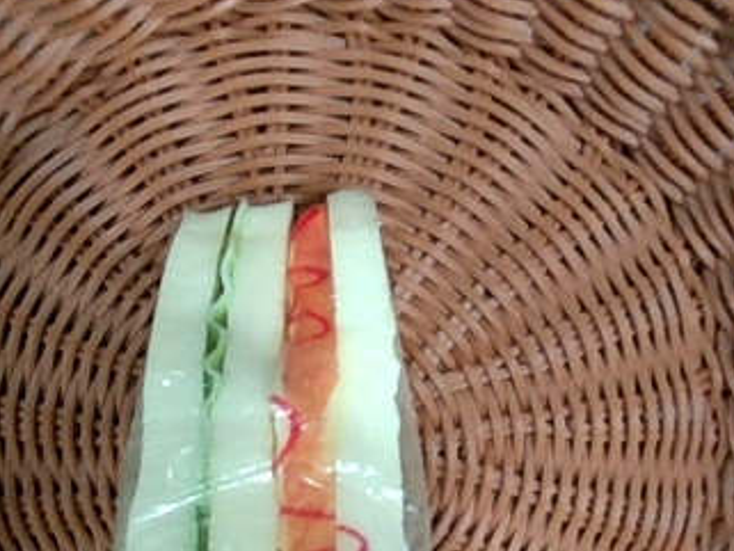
> So is the sandwich at 275,533 further from the camera than 7 cm, would you say?
yep
> Tell me the distance from the viewpoint to the point at 385,58. Report lengths in centimeters. Leave out the unit.
22.5
> What depth does the camera see the point at 60,538 at? Report lengths in centimeters. Leave out the unit.
22.7
> Give the depth of the point at 44,67 relative to the camera. Report lengths in centimeters. Leave out the unit.
21.8
